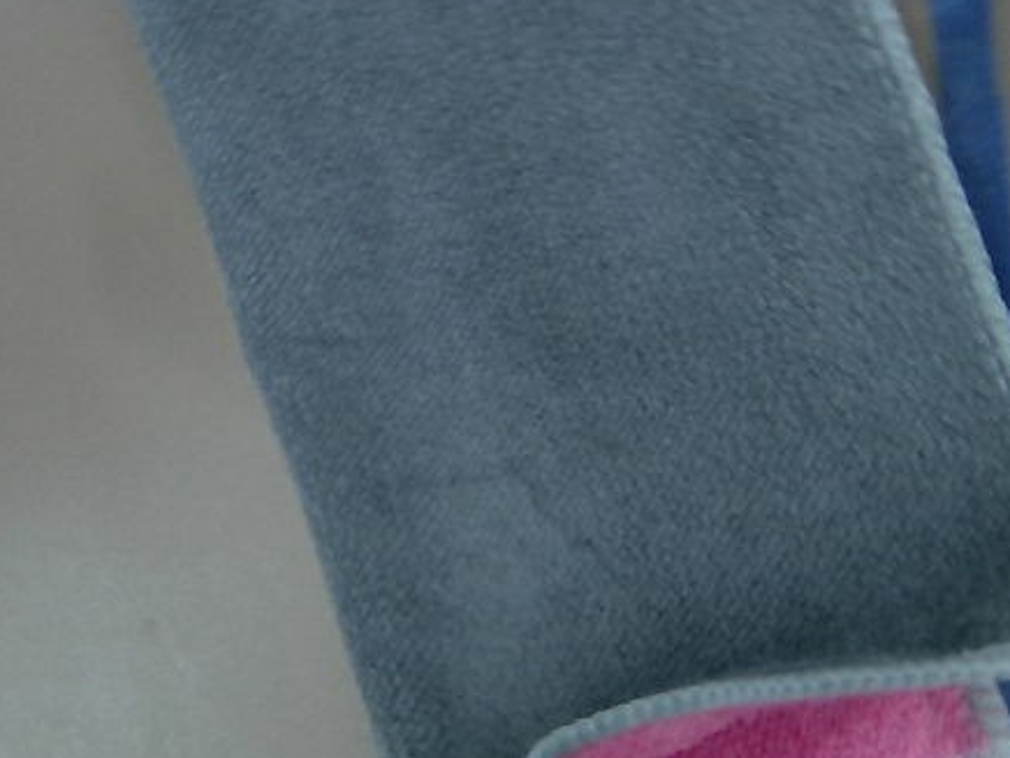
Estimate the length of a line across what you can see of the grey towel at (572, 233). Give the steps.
Real size: about 13.6 cm
Edge pixels: (244, 347), (932, 108)
Size in the image = sqrt((932 - 244)^2 + (347 - 108)^2) = 728 px
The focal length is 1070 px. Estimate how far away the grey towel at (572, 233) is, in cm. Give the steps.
Depth = focal length * real size / size in the image = 1070 * 13.6 / 728 = 20.0 cm
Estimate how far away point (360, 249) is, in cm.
20.9
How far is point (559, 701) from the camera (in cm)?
19.2
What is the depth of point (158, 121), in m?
0.237
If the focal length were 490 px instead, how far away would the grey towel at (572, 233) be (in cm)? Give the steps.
Depth = focal length * real size / size in the image = 490 * 13.6 / 728 = 9.2 cm
